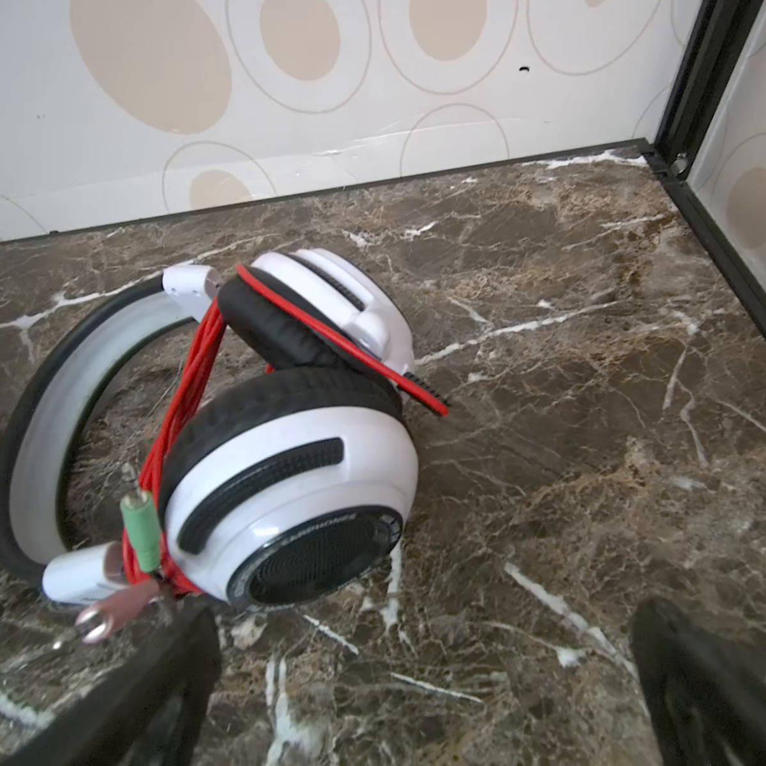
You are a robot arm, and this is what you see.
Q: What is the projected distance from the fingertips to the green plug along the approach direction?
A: 3.8 cm.
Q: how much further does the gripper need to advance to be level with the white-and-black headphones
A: 4.7 cm.
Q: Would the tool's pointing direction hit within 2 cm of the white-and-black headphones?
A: No.
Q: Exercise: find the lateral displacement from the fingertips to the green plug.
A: 8.6 cm to the left.
